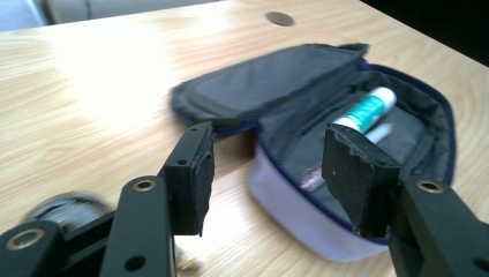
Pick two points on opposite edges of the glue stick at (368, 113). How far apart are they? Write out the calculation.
True span ≈ 2.6 cm
Opposite edges: (359, 101), (376, 123)
Apparent span = √((376 - 359)² + (123 - 101)²) = 28 px
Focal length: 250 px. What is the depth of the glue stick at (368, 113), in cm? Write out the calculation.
Distance = focal length · true span / apparent span = 250 · 2.6 / 28 = 23.2 cm
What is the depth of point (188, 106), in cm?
21.0
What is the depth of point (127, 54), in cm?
27.8
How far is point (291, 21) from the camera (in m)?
0.407
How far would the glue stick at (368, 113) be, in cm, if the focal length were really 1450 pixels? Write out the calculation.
Distance = focal length · true span / apparent span = 1450 · 2.6 / 28 = 134.6 cm
